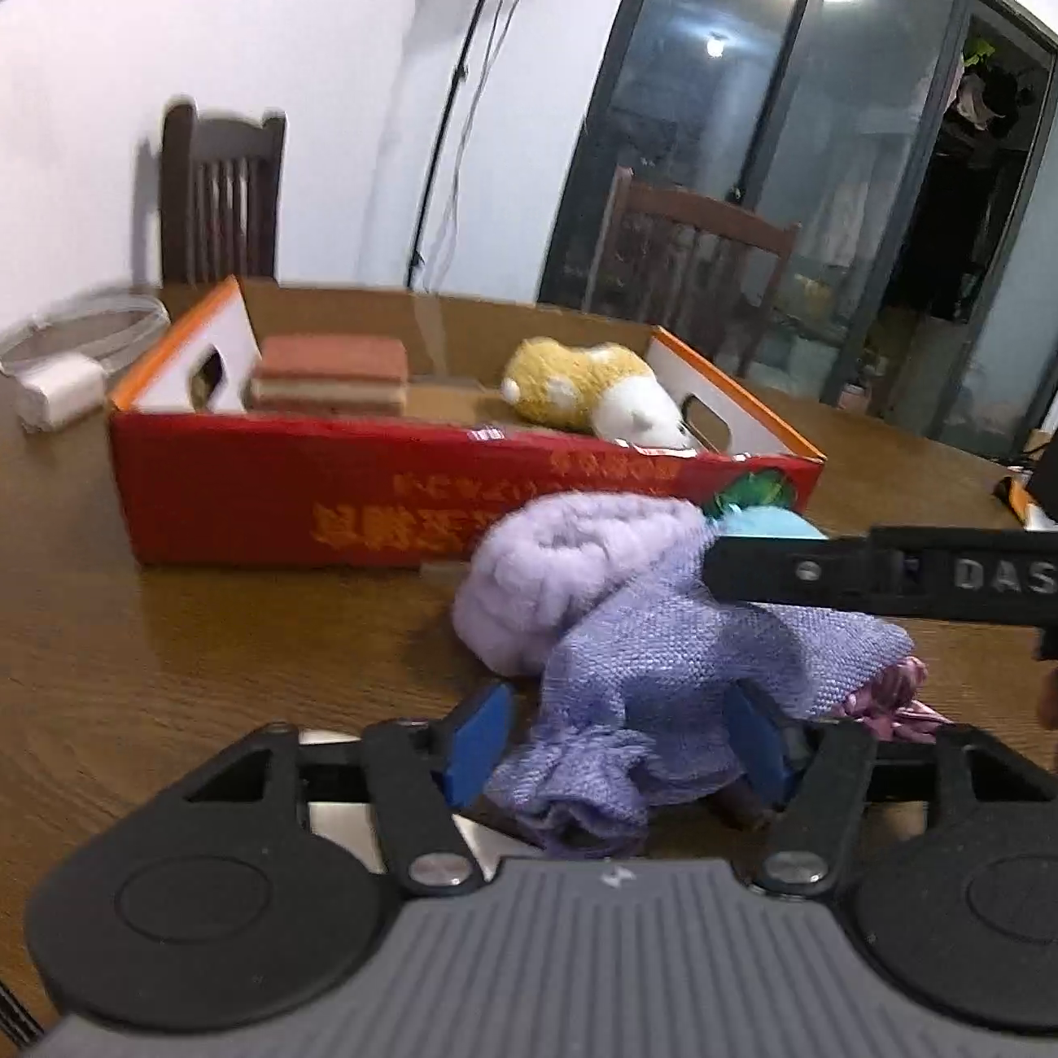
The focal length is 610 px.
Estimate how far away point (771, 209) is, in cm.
180.6
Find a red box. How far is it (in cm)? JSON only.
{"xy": [218, 483], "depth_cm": 19.6}
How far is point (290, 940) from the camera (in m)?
0.043
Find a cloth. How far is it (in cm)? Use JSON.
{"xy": [566, 548], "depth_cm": 20.2}
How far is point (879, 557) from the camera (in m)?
0.119
